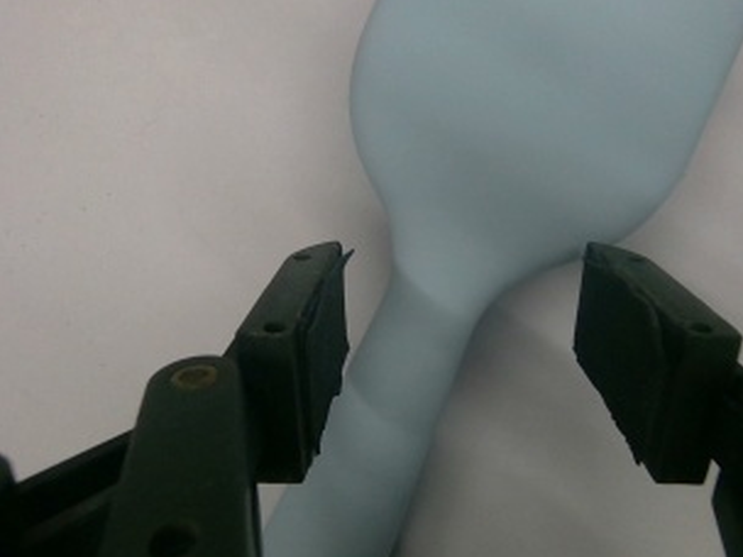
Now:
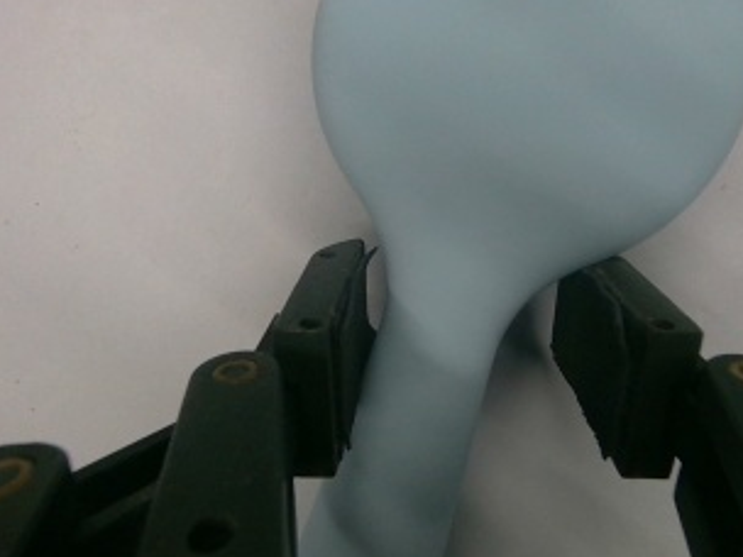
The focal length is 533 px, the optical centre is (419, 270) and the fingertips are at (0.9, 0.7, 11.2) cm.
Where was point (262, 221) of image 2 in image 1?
[291, 207]
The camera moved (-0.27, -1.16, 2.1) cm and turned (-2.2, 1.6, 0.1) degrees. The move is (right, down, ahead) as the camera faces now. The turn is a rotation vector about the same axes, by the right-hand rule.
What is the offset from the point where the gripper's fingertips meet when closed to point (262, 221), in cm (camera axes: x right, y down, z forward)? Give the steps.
Match in image 1: (291, 207)
Lens distortion: small
Corrected for the turn = (291, 207) rotated by (2.2, -1.6, -0.1) degrees = (274, 186)
Shift in y = 186 − 221 = -35 px
Pixels from centre = 186 − 270 = -84 px
Depth = (focal length × move down − pixels from centre × move ahead) / shift = (533 × (-1.16) − (-84) × 2.1) / (-35) = (-618.28 − (-176.4)) / (-35) = -441.88 / (-35) = 12.6 cm
Right of the camera = (x − centre x) × depth / focal length = (262 − 419) × 12.6 / 533 = -3.7 cm
Down from the camera = (y − centre y) × depth / focal length = (221 − 270) × 12.6 / 533 = -1.2 cm
From the fingertips = (right, down, depth) − fingertips = (-3.7, -1.2, 12.6) − (0.9, 0.7, 11.2) = (-4.6, -1.9, 1.4) cm
Between the fingers? no
